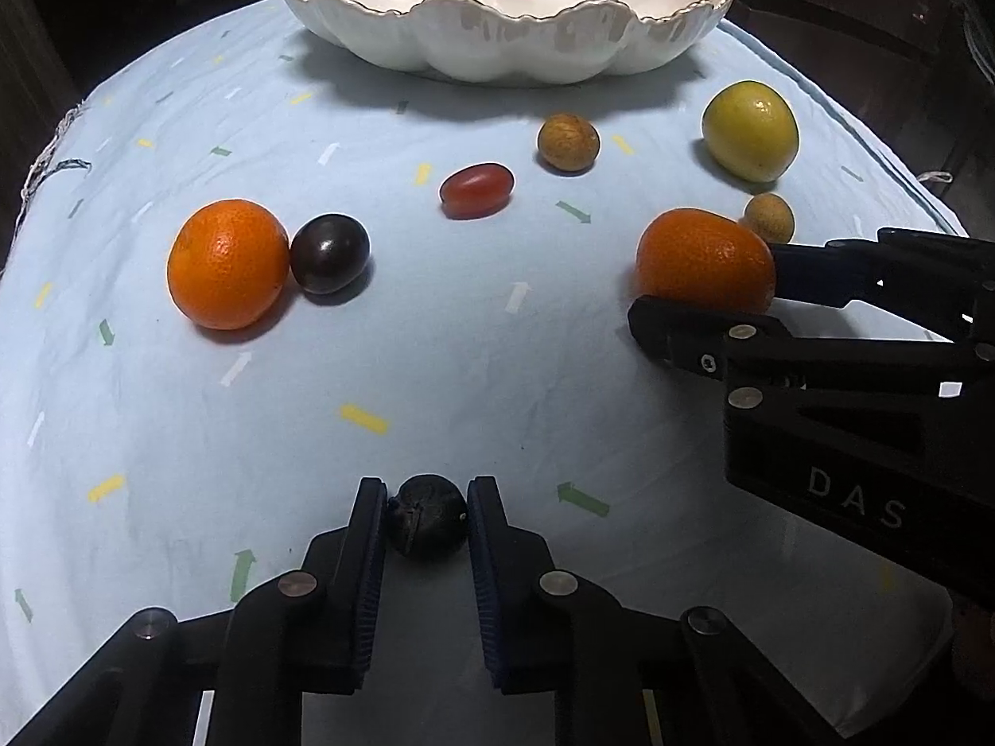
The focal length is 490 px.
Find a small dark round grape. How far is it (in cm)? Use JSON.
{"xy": [425, 522], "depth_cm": 11.4}
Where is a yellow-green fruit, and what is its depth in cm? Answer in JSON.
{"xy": [748, 123], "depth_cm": 15.6}
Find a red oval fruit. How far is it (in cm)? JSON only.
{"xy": [473, 192], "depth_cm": 17.3}
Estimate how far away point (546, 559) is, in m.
0.085
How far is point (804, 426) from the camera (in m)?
0.063
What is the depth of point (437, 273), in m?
0.168
